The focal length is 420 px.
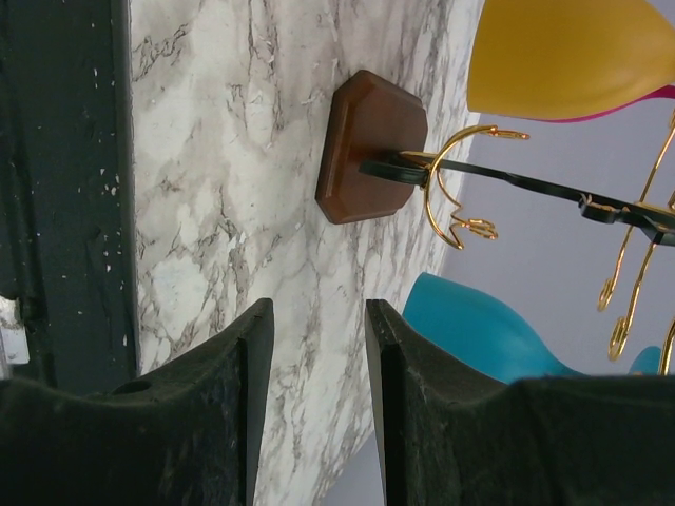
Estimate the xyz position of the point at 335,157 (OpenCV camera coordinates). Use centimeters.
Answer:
(-0.3, -8.2, 34.9)

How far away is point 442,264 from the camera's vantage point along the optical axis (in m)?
0.886

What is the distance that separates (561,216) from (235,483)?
0.829m

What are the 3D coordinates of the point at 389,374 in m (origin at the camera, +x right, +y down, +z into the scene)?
(0.011, 0.026, 0.091)

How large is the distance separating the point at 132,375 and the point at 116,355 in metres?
0.021

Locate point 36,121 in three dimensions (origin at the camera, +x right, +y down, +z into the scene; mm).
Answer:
(-121, -53, 164)

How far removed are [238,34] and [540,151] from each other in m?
0.691

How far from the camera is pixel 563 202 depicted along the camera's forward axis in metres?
0.771

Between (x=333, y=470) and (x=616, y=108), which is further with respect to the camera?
(x=333, y=470)

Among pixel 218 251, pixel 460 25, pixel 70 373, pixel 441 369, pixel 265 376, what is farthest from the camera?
pixel 460 25

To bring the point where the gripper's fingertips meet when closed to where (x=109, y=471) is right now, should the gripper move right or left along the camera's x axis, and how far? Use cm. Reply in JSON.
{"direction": "left", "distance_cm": 1.9}

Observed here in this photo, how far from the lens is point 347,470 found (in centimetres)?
74.3

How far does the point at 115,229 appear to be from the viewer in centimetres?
20.8

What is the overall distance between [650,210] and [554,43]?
165 mm

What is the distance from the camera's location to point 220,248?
0.917 feet

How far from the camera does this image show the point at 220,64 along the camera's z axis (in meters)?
0.233

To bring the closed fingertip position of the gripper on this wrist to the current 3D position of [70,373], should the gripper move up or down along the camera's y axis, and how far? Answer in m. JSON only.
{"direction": "down", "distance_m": 0.042}

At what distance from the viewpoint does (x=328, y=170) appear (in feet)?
1.156

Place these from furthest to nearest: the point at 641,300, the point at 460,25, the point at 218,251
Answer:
the point at 641,300, the point at 460,25, the point at 218,251

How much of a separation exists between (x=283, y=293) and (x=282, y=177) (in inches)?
4.18

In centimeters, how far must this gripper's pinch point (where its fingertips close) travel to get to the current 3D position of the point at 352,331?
40.1

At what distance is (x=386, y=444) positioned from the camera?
0.324 feet

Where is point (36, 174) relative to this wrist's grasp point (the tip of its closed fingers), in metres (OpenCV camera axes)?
(-0.118, -0.051, 0.020)

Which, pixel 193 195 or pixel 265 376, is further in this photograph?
pixel 193 195

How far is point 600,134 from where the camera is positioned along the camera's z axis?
0.717m

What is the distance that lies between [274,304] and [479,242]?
2.040 ft

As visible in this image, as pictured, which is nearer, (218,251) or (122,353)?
(122,353)
